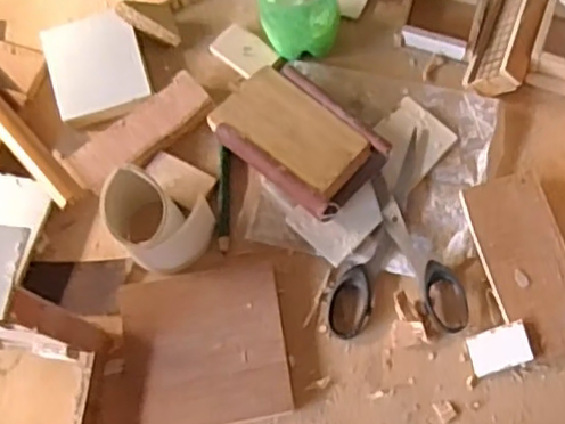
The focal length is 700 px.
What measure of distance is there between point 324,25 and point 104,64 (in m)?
0.161

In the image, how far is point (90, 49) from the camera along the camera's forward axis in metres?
0.546

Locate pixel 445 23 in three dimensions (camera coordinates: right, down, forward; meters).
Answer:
(0.130, -0.147, 0.545)

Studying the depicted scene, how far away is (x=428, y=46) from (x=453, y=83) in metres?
0.037

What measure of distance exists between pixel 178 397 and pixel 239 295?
0.243 ft

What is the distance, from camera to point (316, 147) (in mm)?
483

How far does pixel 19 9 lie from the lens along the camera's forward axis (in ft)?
1.945

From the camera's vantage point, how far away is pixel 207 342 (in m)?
0.456

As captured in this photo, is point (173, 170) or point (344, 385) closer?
point (344, 385)

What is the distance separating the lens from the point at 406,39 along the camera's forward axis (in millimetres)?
531

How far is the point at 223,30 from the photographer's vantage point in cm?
55.9

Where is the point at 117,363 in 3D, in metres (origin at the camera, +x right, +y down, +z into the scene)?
(-0.103, 0.099, 0.473)

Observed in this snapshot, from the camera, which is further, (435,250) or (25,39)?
(25,39)

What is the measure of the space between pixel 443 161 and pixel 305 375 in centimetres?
17.9

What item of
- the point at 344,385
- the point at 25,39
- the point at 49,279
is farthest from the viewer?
the point at 25,39

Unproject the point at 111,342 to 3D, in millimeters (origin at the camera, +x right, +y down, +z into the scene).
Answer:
(-108, 86, 478)

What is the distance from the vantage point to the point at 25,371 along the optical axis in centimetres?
45.9

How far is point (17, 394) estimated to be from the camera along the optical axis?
454 millimetres

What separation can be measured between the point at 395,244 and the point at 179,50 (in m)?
0.226

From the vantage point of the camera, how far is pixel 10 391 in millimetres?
456

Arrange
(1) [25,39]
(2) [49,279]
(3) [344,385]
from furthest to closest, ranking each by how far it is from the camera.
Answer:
(1) [25,39] → (2) [49,279] → (3) [344,385]

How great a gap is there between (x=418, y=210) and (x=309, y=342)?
0.119 metres

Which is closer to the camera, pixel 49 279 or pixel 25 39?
pixel 49 279
